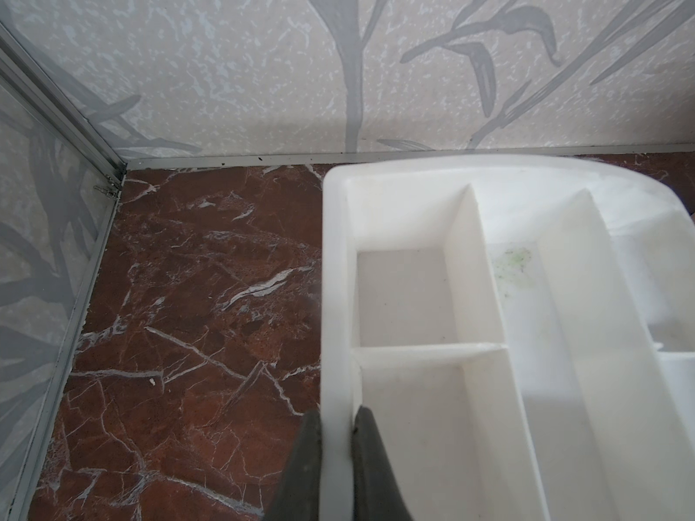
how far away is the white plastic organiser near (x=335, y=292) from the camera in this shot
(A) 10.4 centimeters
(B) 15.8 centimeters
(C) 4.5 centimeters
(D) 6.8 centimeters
(A)
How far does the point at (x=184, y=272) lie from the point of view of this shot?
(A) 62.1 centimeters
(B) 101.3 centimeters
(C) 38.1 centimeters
(C)
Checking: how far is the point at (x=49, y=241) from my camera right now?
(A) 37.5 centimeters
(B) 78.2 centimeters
(A)
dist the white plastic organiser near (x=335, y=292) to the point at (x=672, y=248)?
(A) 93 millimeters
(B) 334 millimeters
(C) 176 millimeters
(C)
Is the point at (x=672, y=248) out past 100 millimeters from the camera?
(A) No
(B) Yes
(B)
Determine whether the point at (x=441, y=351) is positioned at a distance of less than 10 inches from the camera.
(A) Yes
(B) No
(A)
